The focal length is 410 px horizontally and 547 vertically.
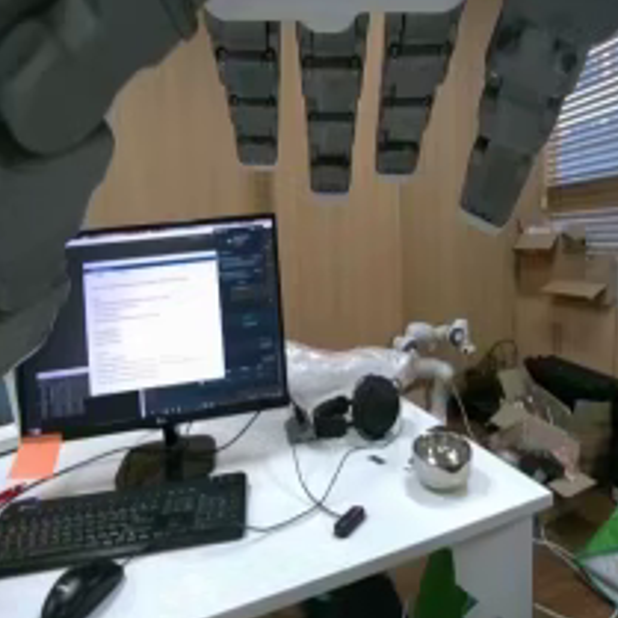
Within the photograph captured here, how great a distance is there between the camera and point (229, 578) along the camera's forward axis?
1.916 feet

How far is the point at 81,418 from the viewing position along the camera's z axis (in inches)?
32.33

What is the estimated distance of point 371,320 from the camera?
2695 mm

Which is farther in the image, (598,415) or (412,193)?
(412,193)

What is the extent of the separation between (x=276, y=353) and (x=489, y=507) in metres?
0.47

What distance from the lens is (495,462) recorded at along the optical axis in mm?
813

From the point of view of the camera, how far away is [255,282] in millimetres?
899

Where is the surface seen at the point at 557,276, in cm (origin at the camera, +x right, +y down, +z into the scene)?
(177.7, -17.6, 289.1)

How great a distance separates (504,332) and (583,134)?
1.22m

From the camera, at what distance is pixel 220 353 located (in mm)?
877

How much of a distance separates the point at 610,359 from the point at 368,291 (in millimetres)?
1524

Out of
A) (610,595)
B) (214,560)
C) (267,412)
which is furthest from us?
(610,595)

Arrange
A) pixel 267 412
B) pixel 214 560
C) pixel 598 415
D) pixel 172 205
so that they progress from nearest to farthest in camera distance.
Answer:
pixel 214 560, pixel 267 412, pixel 598 415, pixel 172 205

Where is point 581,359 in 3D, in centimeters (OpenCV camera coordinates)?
(181.6, 25.3, 269.8)

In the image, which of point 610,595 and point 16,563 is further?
point 610,595

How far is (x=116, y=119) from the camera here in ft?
7.61

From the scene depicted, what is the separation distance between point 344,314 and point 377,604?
1812 millimetres

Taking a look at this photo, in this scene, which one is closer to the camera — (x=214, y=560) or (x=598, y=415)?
(x=214, y=560)

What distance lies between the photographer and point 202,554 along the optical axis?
63.1cm

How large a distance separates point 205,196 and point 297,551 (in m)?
2.14

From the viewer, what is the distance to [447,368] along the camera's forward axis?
2.71 metres

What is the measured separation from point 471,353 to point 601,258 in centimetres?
92.6

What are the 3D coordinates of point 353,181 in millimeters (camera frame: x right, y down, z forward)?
(285, -617, 2607)
